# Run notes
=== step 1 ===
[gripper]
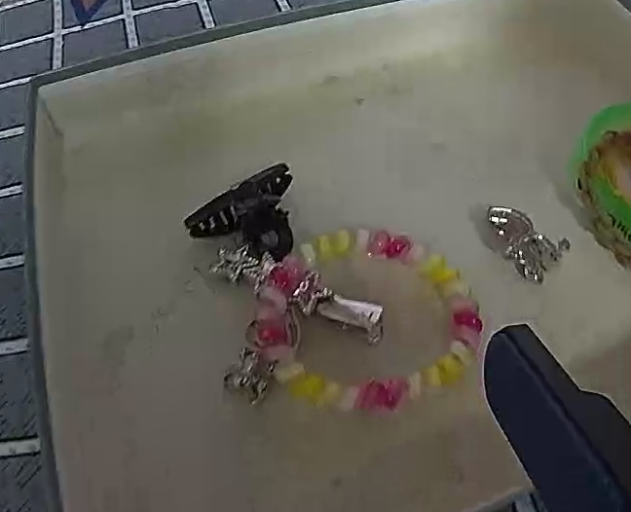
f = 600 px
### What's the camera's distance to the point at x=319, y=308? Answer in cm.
19.8

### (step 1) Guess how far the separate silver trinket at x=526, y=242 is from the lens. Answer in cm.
20.9

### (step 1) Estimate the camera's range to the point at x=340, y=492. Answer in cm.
16.8

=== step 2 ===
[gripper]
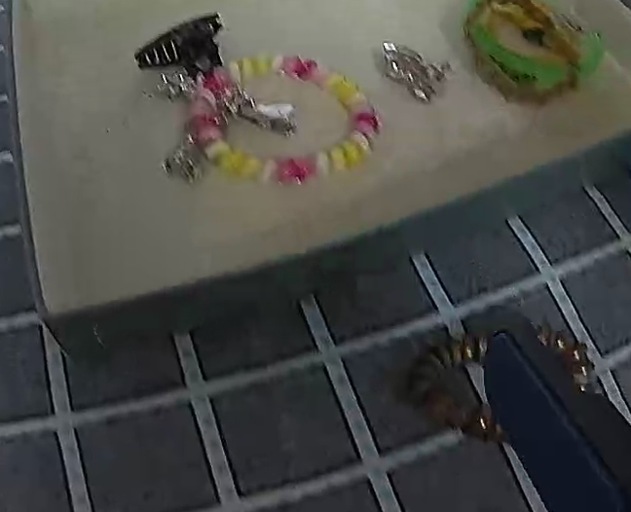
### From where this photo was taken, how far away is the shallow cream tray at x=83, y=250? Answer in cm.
20.1

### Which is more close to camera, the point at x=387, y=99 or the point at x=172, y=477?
point at x=172, y=477

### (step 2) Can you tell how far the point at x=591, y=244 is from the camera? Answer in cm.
21.9

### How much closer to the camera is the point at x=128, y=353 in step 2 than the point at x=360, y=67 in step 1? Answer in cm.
8.6

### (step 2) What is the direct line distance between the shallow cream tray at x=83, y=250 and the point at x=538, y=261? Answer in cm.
16.5

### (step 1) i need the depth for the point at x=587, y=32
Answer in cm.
28.9

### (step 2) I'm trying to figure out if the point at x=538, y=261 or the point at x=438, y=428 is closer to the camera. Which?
point at x=438, y=428

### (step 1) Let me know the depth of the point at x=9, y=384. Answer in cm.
18.7

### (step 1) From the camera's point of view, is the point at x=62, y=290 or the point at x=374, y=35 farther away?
point at x=374, y=35

